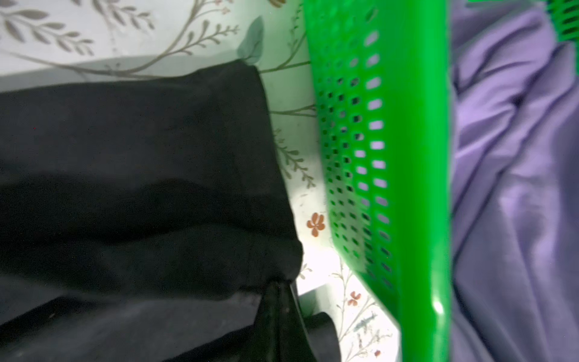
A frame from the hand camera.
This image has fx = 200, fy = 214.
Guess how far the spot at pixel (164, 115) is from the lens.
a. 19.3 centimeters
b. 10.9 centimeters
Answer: b.
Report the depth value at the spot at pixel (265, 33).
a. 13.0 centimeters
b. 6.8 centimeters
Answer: a.
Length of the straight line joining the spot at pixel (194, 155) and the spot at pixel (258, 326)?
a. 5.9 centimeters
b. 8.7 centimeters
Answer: b.
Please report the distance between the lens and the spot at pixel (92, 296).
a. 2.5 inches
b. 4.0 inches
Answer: b.
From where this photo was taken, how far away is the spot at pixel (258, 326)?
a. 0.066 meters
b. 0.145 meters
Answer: a.
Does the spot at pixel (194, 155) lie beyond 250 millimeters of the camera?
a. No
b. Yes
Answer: a.
